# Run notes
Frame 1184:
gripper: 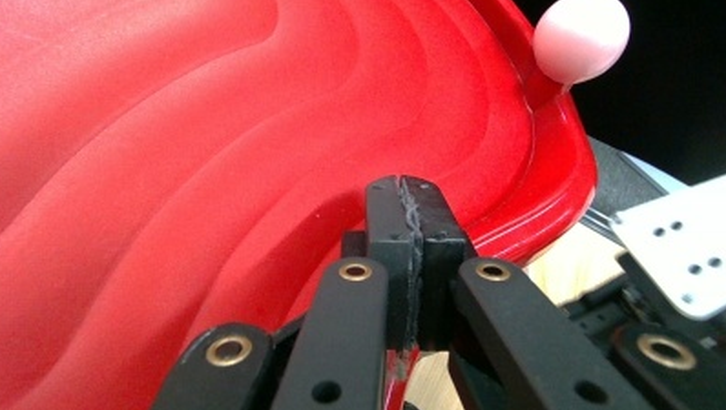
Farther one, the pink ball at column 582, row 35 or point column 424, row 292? The pink ball at column 582, row 35
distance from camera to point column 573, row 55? ~14 centimetres
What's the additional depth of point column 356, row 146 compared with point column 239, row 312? ~3 centimetres
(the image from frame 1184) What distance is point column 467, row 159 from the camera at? ~14 centimetres
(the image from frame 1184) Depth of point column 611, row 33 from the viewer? ~13 centimetres
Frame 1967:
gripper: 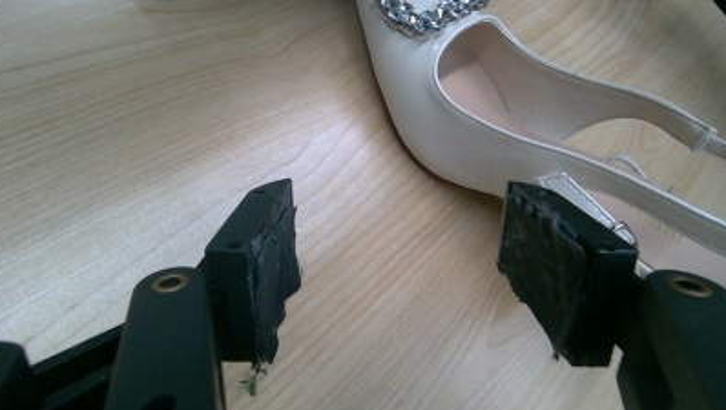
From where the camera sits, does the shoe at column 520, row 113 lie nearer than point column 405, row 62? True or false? False
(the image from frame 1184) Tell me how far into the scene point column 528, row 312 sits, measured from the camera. ~6 centimetres
